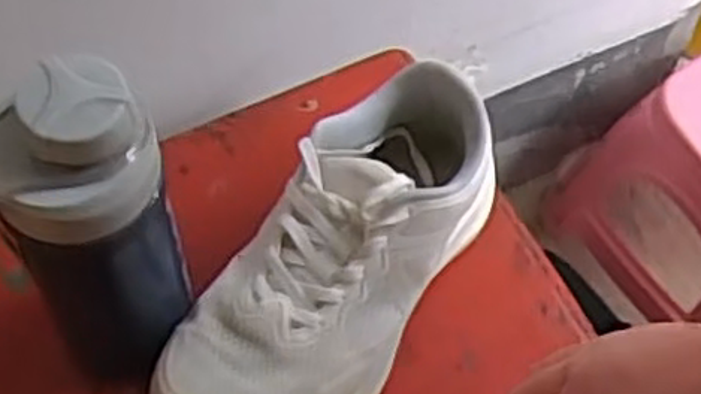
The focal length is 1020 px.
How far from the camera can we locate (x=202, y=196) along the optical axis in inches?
23.83

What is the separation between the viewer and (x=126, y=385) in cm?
52.9

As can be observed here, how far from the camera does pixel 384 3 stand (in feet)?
2.387

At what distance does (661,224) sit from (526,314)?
24.98 inches

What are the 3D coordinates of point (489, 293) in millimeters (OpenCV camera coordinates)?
(81, 56, 589)

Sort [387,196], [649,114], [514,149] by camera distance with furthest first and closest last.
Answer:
[514,149], [649,114], [387,196]

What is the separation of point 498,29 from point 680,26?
0.857 feet

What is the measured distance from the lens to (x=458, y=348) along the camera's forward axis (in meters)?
0.571

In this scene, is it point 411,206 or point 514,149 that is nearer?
point 411,206

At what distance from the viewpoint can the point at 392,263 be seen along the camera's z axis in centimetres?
52.2

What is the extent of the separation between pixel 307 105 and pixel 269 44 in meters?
0.088

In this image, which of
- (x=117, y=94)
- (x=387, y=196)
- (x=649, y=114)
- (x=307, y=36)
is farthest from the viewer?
(x=649, y=114)

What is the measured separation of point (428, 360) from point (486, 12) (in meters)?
0.345

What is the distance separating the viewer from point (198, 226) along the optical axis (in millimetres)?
600

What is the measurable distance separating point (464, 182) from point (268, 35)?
0.229 meters

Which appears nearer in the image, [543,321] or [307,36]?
[543,321]

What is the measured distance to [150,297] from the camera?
0.515 m

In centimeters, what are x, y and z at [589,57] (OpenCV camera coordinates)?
(22.9, -13.4, 97.4)

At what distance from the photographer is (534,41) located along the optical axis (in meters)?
0.897

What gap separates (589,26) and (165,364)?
58.2 centimetres

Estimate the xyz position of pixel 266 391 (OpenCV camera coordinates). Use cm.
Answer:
(-4.1, 9.5, 49.8)

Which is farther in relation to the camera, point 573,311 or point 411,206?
point 573,311

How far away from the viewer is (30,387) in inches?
21.02
